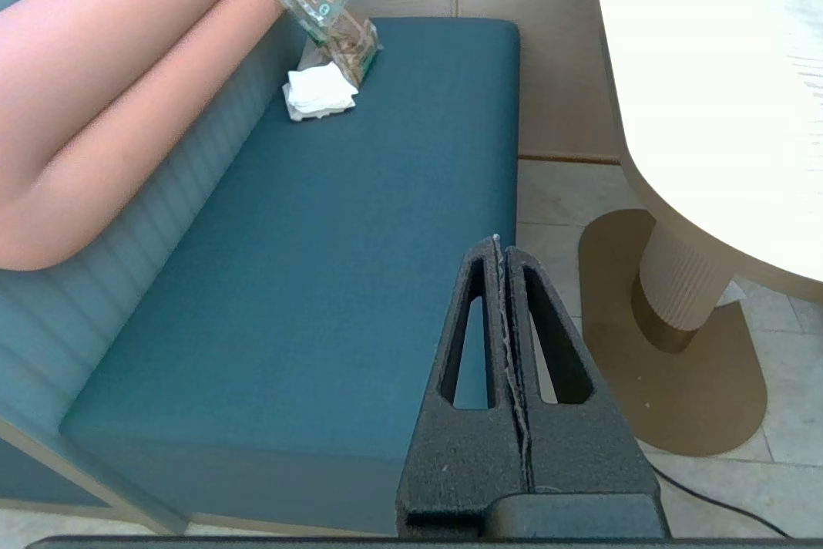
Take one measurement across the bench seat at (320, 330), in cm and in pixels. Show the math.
Physical span ≈ 127.4 cm
Opposite edges: (200, 514), (517, 34)
Apparent span = √((517 − 200)² + (514 − 34)²) = 575 px
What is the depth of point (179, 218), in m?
0.807
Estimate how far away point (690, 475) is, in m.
1.012
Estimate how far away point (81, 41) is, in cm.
55.8
